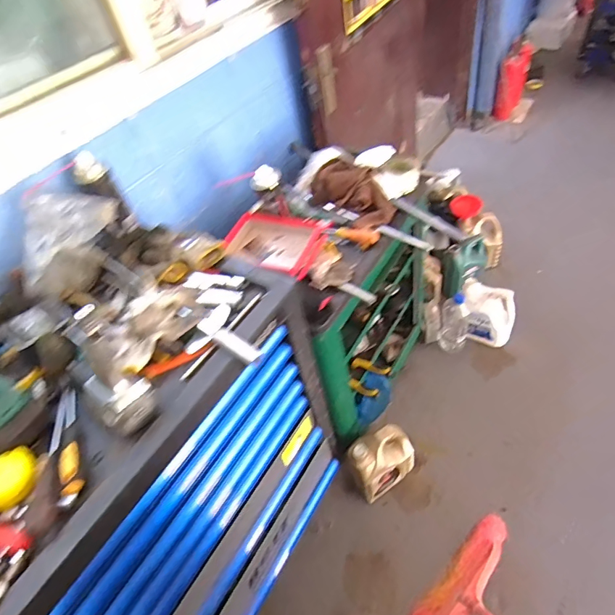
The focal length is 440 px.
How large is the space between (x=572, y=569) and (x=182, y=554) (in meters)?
1.152

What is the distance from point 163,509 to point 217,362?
0.909ft

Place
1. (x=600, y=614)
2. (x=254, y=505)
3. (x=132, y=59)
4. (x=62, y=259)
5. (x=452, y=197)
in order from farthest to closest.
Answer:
(x=452, y=197) → (x=600, y=614) → (x=254, y=505) → (x=132, y=59) → (x=62, y=259)

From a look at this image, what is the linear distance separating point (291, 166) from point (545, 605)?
1.532m

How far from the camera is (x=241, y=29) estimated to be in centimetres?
113.7

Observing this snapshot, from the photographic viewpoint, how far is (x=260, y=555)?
1128 millimetres

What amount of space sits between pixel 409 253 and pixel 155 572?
1.069m

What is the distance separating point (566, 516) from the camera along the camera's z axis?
135.9cm

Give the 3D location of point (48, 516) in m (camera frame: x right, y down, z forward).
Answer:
(-0.328, 0.266, 0.605)

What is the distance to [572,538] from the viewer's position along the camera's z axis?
132.1 centimetres

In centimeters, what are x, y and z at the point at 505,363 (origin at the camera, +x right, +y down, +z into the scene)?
(81.7, 23.1, 175.7)

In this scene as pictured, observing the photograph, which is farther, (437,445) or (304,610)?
(437,445)

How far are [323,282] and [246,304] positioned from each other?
29.0 cm

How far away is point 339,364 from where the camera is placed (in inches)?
45.47

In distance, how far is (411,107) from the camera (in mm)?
2051

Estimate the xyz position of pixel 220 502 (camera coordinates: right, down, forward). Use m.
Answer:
(-0.167, 0.381, 0.896)

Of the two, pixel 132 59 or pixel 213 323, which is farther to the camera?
pixel 132 59

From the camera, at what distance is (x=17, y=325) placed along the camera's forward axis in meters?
0.747

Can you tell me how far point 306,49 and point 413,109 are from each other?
100.6 centimetres

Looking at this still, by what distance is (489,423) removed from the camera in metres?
1.524

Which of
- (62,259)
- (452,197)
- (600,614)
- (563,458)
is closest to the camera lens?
(62,259)

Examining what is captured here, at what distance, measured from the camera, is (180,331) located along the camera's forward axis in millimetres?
753

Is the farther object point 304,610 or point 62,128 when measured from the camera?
point 304,610
